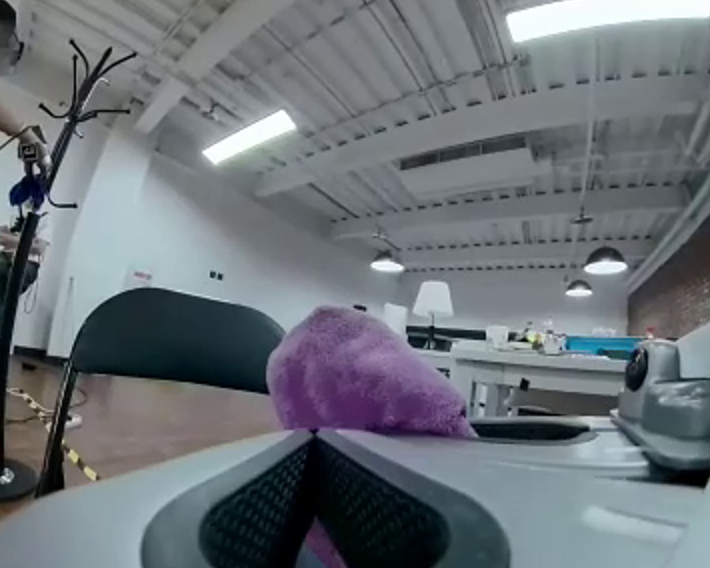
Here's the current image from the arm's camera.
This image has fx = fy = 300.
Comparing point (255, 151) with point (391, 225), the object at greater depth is point (391, 225).
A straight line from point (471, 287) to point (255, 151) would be 4.30 m long.
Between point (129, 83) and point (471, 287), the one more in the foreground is point (129, 83).
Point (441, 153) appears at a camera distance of 3.15 m.
